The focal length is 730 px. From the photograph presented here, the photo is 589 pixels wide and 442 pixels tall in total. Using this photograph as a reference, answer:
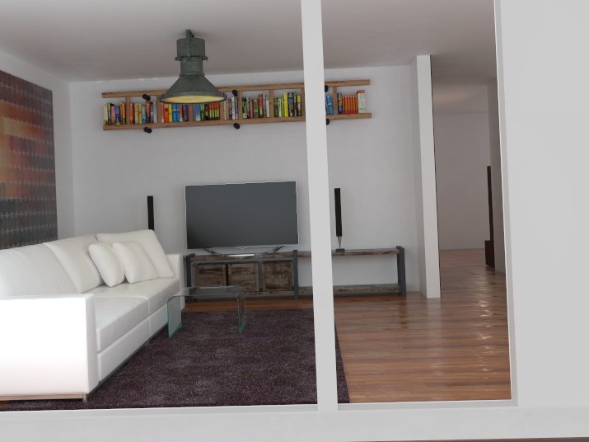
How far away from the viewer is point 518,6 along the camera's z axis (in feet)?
10.3

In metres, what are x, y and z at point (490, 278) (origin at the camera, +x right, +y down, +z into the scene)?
(2.40, 0.70, 9.11)

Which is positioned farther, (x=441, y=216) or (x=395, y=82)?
(x=441, y=216)

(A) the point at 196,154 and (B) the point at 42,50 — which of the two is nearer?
(B) the point at 42,50

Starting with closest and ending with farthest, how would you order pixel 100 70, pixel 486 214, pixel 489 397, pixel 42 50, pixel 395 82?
pixel 489 397 < pixel 42 50 < pixel 100 70 < pixel 395 82 < pixel 486 214

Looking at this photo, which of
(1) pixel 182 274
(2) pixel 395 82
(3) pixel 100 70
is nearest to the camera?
(1) pixel 182 274

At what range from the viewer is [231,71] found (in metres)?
7.97

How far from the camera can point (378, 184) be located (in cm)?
816

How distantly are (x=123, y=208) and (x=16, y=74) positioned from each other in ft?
6.83

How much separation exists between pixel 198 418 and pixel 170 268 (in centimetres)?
348

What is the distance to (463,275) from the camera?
9467mm

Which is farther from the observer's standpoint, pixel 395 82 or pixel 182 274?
pixel 395 82

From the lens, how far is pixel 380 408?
3241mm

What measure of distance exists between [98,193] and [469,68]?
4.52 metres

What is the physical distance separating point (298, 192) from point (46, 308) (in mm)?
4489

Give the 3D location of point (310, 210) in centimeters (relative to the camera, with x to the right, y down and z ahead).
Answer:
(7, -5, 320)

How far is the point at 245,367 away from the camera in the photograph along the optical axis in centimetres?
474

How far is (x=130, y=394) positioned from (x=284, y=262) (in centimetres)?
387

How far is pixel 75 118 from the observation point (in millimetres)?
8204

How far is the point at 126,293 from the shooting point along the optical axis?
5.65m

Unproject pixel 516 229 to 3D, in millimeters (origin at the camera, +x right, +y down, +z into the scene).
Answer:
(955, 36, 3186)

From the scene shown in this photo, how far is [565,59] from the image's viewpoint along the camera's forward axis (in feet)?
10.4

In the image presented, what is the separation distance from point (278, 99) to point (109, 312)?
3.91 meters
